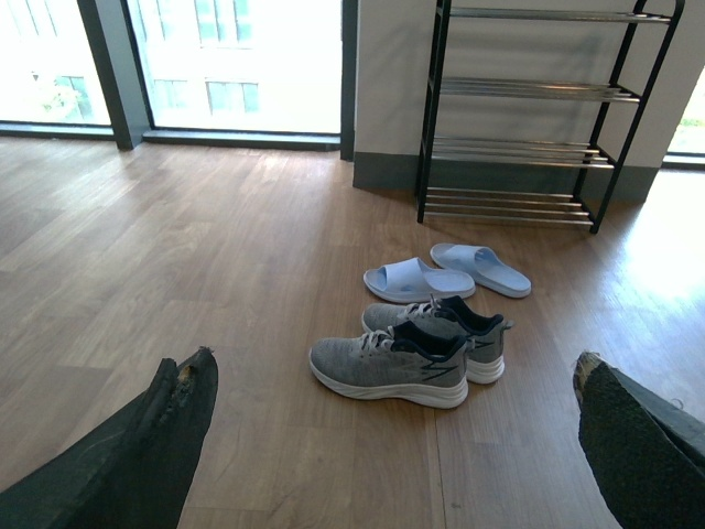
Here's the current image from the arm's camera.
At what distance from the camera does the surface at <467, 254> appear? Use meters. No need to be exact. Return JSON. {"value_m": 1.00}
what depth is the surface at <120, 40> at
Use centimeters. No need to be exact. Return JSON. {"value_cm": 161}
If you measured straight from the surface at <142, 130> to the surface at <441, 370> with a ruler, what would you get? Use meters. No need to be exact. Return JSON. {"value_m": 1.66}
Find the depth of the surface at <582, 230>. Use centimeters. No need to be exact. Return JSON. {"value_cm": 116}
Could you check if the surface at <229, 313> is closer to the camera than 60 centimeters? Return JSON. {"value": false}
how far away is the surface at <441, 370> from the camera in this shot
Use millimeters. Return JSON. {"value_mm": 660}
